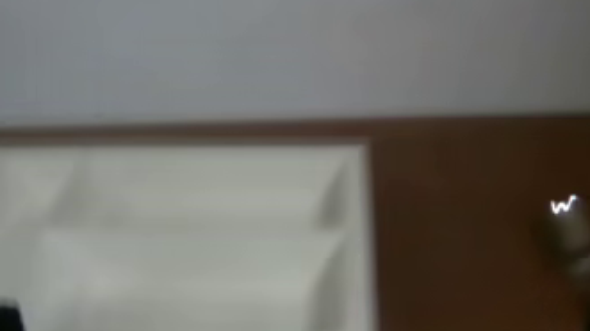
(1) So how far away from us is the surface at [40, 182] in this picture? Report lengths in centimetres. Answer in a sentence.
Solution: From the viewpoint of this photo, the surface at [40, 182] is 55.6 cm away.
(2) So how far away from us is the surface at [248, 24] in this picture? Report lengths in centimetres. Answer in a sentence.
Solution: From the viewpoint of this photo, the surface at [248, 24] is 62.8 cm away.
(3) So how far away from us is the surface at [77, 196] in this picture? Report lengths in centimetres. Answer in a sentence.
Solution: From the viewpoint of this photo, the surface at [77, 196] is 52.6 cm away.
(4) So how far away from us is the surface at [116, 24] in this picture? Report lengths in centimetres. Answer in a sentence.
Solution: From the viewpoint of this photo, the surface at [116, 24] is 63.3 cm away.
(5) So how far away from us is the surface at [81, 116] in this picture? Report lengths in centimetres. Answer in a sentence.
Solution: From the viewpoint of this photo, the surface at [81, 116] is 70.1 cm away.
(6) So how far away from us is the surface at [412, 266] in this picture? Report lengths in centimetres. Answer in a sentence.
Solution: From the viewpoint of this photo, the surface at [412, 266] is 47.7 cm away.
